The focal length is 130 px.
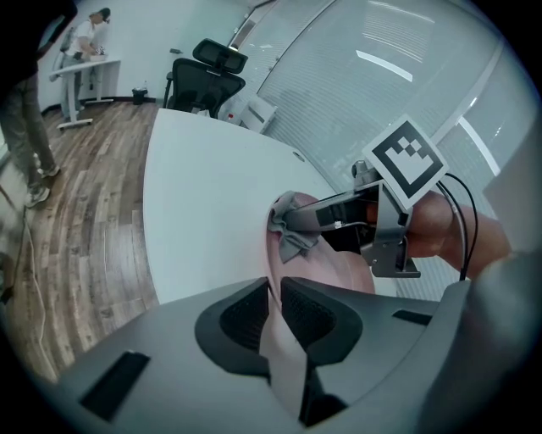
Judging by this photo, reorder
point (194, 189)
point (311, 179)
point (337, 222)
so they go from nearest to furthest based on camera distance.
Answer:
point (337, 222), point (194, 189), point (311, 179)

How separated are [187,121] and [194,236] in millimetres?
282

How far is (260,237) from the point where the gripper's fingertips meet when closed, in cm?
6.5

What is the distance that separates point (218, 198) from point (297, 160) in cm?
39.8

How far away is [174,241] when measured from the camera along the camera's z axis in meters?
0.102

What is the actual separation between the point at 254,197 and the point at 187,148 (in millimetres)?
144

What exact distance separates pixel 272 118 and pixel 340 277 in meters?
0.881

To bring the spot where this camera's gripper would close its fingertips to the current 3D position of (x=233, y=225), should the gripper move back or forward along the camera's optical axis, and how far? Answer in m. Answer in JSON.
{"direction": "forward", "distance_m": 0.043}

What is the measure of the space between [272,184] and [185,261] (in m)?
0.206

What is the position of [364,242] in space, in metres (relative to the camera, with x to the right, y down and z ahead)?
(0.103, 0.030, 0.124)

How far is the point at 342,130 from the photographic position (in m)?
0.454

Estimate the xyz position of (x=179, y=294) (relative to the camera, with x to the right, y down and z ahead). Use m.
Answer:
(-0.076, 0.065, 0.082)

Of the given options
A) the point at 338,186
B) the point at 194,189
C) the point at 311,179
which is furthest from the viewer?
the point at 338,186

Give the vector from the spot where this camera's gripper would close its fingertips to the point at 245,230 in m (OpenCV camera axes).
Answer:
(-0.043, -0.036, 0.048)

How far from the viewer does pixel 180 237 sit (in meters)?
0.108

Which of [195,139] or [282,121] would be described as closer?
[195,139]

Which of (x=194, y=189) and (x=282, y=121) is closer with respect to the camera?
(x=194, y=189)

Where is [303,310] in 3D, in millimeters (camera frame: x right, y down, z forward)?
(21, 65, 74)

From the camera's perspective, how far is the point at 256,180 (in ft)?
0.769

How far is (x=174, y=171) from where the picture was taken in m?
0.141

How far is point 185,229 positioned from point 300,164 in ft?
1.439

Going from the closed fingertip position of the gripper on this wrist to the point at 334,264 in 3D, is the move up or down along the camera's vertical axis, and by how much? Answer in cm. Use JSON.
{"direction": "down", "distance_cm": 2.8}

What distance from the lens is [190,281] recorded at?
92 millimetres

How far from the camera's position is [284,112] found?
2.095ft

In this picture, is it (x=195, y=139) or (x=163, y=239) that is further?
(x=195, y=139)

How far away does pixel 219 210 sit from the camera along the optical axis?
6.00 inches

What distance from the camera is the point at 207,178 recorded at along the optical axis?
6.63 inches
